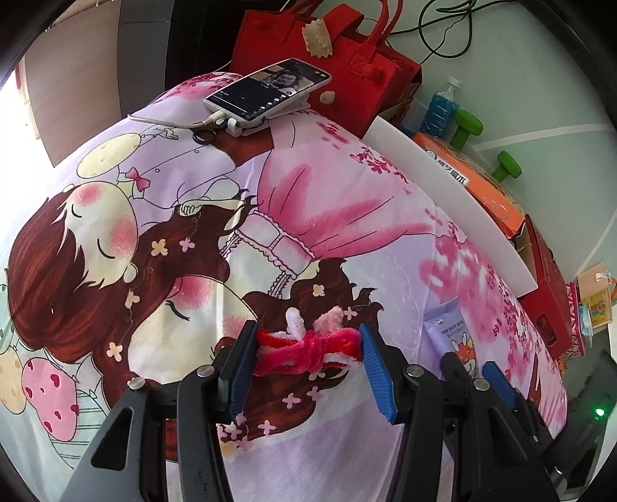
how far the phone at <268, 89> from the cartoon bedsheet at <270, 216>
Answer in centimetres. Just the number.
17
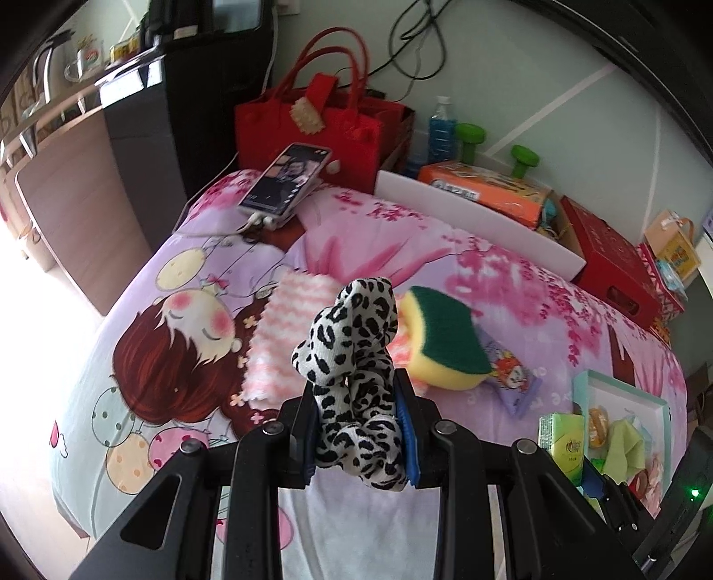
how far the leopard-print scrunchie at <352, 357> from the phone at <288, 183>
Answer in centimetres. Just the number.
33
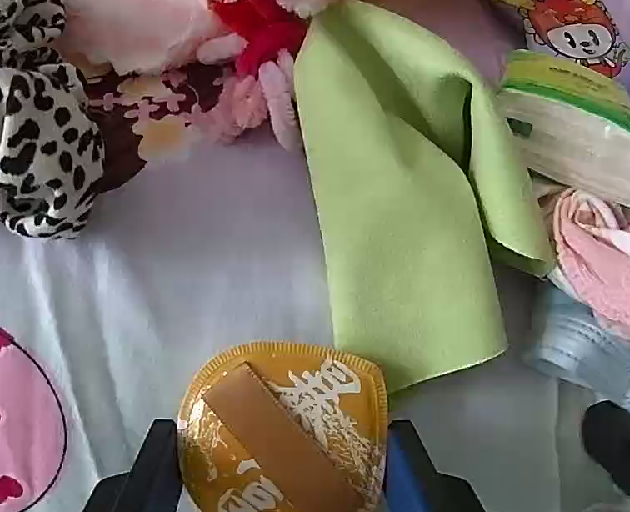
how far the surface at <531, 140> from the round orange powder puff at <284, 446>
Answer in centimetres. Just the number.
10
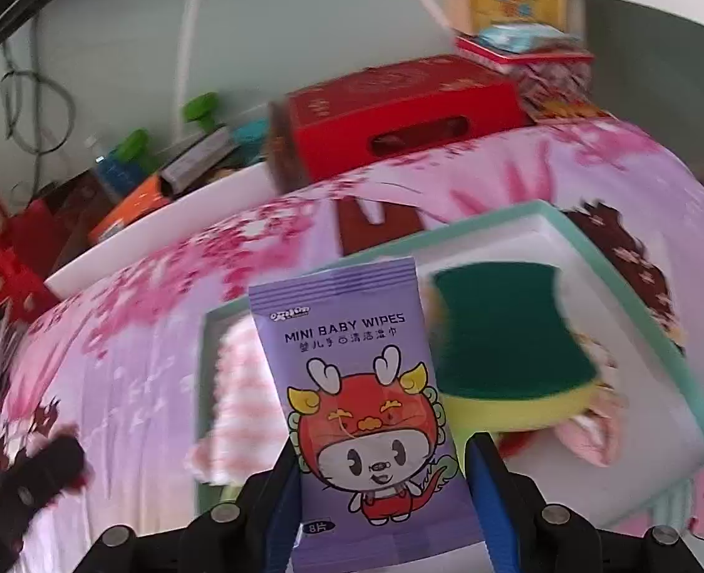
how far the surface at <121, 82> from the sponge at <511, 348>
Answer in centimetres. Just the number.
79
